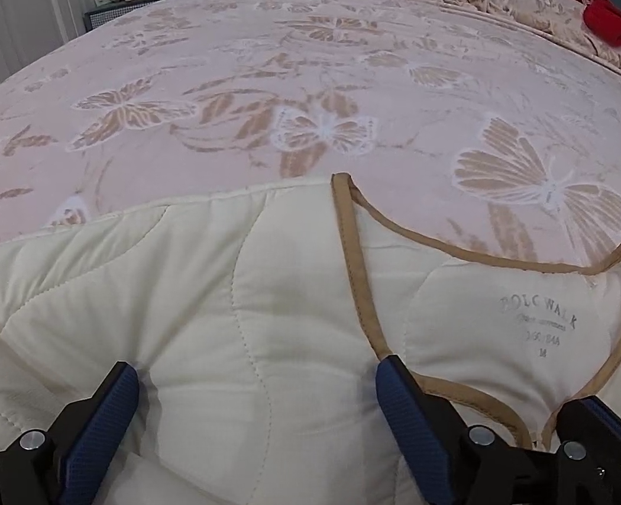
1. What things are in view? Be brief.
Cream quilted garment, butterfly-patterned bedspread, gripper fingers, red item
2. Work out how far the cream quilted jacket at (266, 308) is from the camera's viewpoint. In centimetres, please.
12.6
3. How far apart, point to point, are the point at (245, 326) and the cream quilted jacket at (266, 308) in centimetres?
1.0
4. For my depth test, please say which of the point at (245, 326) and the pink butterfly bedspread at (313, 76) is the farther object.
pink butterfly bedspread at (313, 76)
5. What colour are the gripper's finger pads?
Dark blue
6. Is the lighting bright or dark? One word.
Bright
